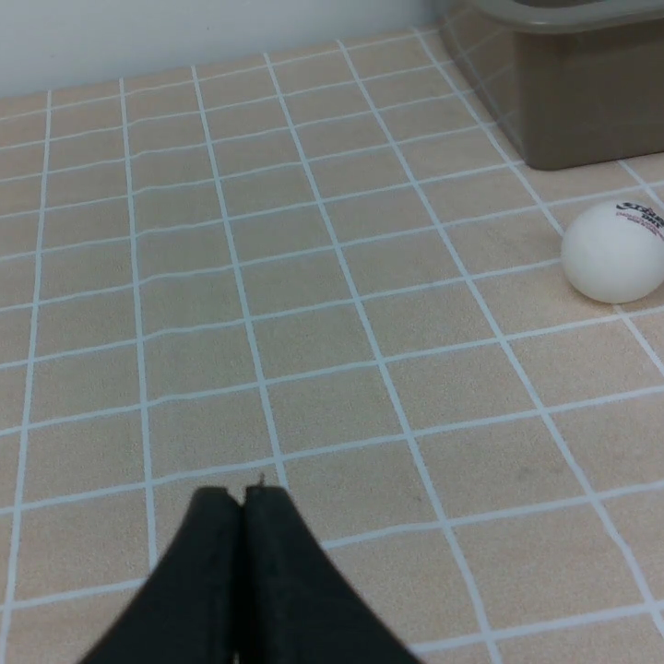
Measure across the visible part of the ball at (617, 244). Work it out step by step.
Real span ≈ 3.8 cm
Opposite edges: (617, 200), (617, 303)
Span in pixels = 303 − 200 = 103 px
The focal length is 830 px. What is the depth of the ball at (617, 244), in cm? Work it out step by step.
Distance from the camera = focal length × real span ÷ span in pixels = 830 × 3.8 ÷ 103 = 30.6 cm
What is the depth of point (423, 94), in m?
0.46
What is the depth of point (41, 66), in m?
0.53
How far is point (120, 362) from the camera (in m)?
0.34
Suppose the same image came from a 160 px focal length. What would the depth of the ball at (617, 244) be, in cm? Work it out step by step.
Distance from the camera = focal length × real span ÷ span in pixels = 160 × 3.8 ÷ 103 = 5.9 cm
